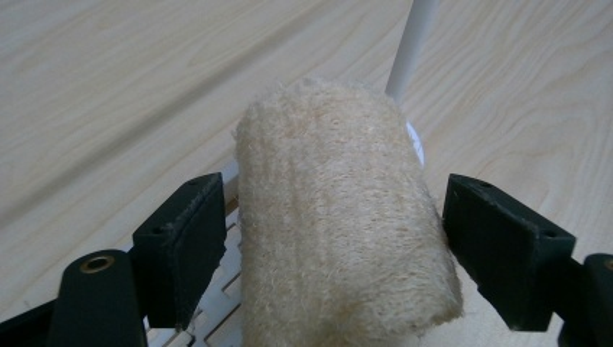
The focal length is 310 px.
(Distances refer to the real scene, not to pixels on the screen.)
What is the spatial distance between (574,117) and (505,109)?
38 mm

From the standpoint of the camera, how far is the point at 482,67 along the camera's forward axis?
191 mm

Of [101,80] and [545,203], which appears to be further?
[101,80]

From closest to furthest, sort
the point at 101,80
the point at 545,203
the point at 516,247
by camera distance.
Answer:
the point at 516,247 → the point at 545,203 → the point at 101,80

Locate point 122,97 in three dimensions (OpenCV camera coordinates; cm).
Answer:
(-10.3, -4.2, 17.3)

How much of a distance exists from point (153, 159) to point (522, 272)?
0.502 feet

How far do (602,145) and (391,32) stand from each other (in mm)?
133

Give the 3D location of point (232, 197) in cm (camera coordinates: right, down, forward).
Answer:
(-3.3, 1.1, 14.0)

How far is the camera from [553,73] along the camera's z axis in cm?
19.0

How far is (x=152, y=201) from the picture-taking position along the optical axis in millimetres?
145

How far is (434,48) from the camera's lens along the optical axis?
0.197 m

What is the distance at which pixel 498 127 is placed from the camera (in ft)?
0.553

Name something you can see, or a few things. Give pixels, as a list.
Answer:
- beige fuzzy roll (340, 232)

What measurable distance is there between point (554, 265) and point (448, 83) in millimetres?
145

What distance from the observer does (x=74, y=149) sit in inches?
6.18

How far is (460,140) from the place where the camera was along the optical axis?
0.537 feet

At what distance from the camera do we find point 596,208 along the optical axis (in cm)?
14.7

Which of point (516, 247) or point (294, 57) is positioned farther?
point (294, 57)
